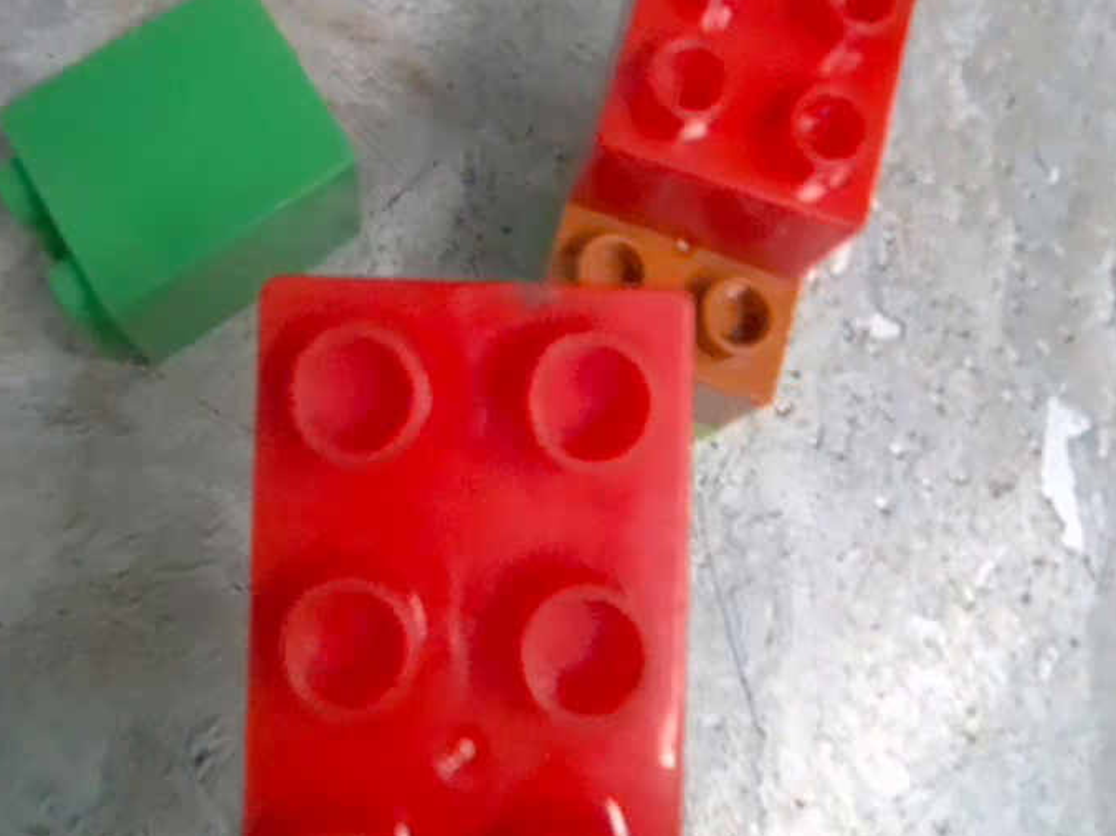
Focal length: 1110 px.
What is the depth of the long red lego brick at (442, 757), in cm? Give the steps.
Real size ≈ 3.2 cm
Endpoints: (246, 753), (682, 763)
Size in the image = sqrt((682 - 246)^2 + (763 - 753)^2) = 436 px
Distance from the camera = focal length * real size / size in the image = 1110 * 3.2 / 436 = 8.1 cm
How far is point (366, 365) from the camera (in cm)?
8.2
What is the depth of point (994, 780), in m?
0.167
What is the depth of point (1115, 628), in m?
0.173
